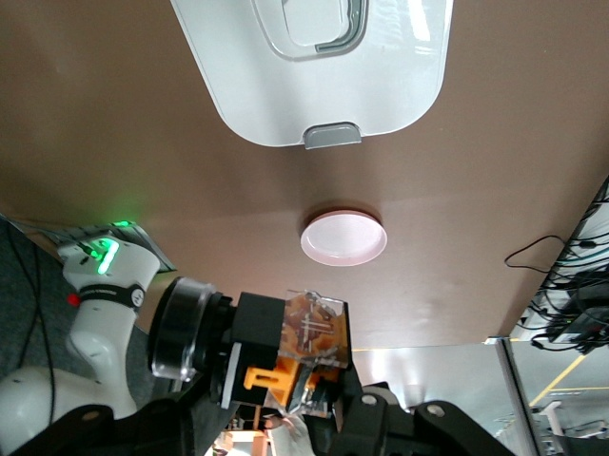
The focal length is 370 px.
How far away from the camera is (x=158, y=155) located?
0.631 m

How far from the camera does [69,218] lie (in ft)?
2.512

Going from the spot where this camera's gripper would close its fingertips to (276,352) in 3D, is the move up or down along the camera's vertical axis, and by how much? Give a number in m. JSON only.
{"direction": "up", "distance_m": 0.022}

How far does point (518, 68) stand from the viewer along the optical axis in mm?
509

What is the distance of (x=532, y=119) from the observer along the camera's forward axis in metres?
0.571

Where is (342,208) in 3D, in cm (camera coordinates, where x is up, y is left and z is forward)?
(4.7, -6.8, 73.5)

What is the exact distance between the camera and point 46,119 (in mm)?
578

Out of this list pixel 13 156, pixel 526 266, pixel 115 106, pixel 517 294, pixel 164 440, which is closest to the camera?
pixel 164 440

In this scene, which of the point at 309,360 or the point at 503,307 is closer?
the point at 309,360

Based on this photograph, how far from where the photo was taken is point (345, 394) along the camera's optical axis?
121 mm

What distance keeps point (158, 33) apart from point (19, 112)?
0.282 m

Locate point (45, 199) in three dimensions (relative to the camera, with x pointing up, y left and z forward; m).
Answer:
(0.065, 0.518, 0.721)

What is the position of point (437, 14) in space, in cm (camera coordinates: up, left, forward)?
(18.8, -11.1, 31.5)

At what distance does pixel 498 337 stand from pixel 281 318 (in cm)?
130.7

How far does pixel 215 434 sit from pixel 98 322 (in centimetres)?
68.4

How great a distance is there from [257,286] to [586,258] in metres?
0.806

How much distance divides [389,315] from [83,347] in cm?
80.0

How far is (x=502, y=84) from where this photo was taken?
20.73 inches

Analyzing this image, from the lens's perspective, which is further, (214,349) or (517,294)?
(517,294)

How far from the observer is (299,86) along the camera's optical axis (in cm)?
36.7

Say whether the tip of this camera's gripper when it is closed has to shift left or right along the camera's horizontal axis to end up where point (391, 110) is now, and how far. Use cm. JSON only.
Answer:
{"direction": "right", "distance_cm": 9.8}

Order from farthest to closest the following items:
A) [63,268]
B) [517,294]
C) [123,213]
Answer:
[517,294] → [63,268] → [123,213]

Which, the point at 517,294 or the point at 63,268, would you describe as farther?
the point at 517,294

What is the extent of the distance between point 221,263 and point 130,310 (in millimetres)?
223

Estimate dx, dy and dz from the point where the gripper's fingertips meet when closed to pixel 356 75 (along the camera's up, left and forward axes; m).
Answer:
(0.214, -0.057, 0.193)

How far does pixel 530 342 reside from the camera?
118.0cm

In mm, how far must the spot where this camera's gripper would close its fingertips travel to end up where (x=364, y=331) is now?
1093
